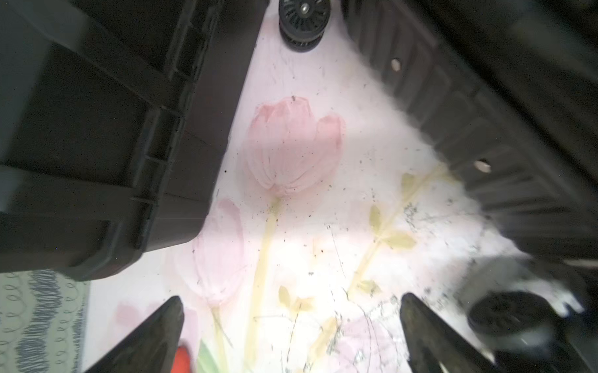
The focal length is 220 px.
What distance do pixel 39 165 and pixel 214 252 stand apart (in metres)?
0.166

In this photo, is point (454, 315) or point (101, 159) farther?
point (454, 315)

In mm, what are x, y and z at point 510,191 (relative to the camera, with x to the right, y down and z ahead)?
(140, 3, 151)

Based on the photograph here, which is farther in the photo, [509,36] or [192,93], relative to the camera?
[192,93]

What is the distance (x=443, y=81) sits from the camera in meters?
0.145

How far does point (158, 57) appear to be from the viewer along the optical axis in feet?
0.456

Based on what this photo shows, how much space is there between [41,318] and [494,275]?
18.18 inches

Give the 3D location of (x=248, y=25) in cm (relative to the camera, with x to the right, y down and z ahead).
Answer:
(-5.5, -16.0, 23.2)

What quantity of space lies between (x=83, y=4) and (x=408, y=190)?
25.4 cm

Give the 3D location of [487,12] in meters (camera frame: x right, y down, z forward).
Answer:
(0.086, -0.075, 0.102)

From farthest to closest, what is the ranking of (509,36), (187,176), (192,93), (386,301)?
(386,301), (187,176), (192,93), (509,36)

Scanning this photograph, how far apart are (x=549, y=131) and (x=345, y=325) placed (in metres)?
0.193

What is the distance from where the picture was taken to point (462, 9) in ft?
0.364

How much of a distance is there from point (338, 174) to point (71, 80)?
20.2cm

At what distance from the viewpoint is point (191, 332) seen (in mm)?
231

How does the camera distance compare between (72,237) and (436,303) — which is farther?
(436,303)

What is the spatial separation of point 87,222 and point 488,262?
0.973ft

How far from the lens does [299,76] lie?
0.259m

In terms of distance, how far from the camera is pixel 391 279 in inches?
8.24

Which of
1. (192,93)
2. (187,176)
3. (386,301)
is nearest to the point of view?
(192,93)

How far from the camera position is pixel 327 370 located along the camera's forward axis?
20.5 cm

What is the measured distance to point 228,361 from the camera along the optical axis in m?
0.220

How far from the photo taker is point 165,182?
152 millimetres
